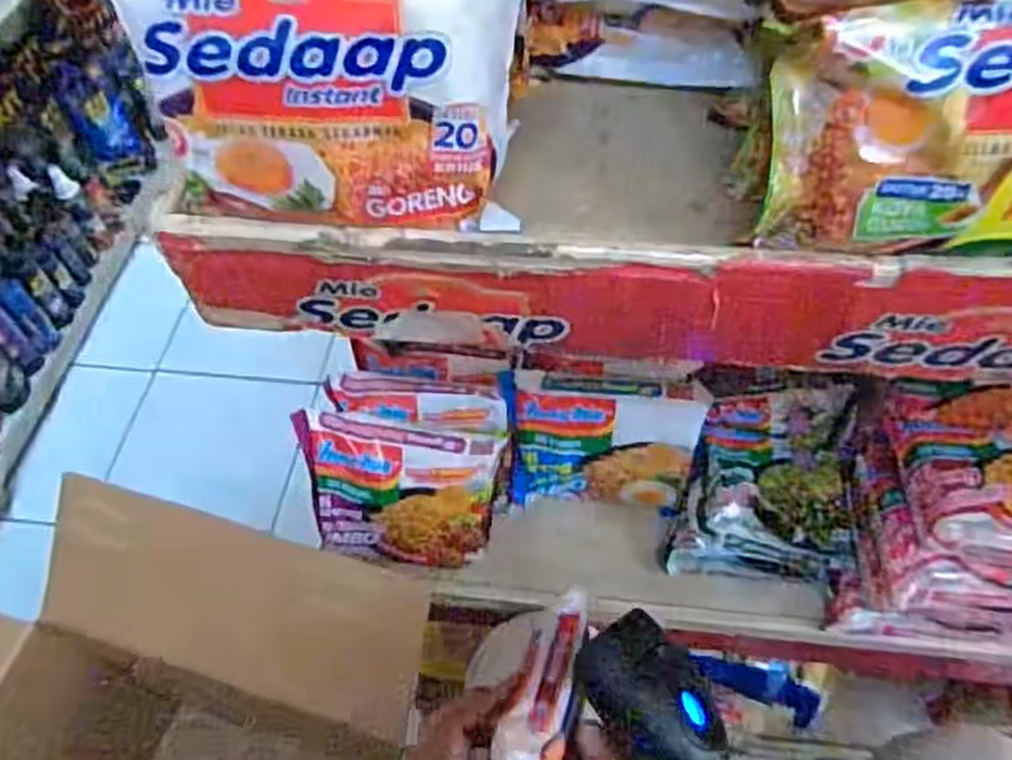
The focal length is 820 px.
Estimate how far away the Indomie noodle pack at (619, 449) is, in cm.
65.9
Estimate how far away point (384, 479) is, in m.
0.622
